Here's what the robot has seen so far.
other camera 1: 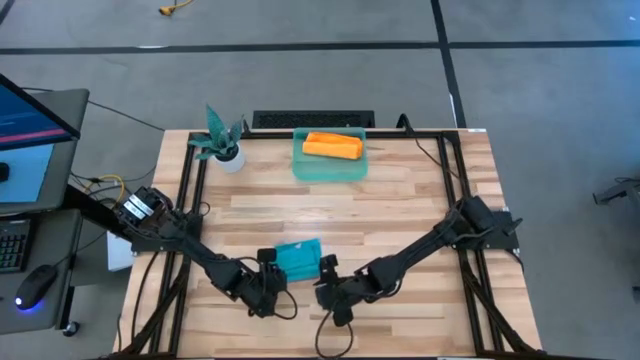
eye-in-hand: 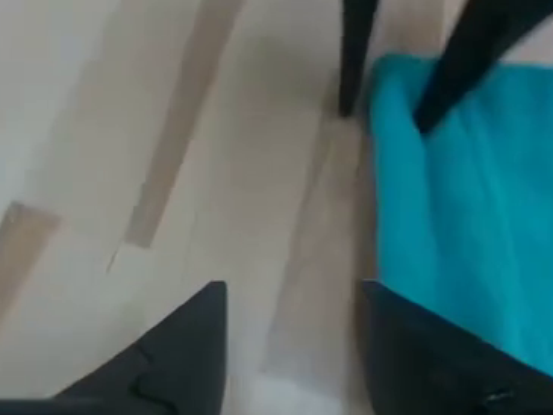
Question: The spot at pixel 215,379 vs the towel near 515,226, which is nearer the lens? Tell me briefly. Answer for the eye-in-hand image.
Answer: Should be the spot at pixel 215,379.

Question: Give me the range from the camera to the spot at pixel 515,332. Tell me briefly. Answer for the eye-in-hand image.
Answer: That's 17.5 cm.

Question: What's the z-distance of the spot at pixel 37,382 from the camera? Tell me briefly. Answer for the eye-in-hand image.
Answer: Maybe 13.2 cm.

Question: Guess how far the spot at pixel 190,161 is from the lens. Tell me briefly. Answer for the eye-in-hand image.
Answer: Around 17.3 cm.

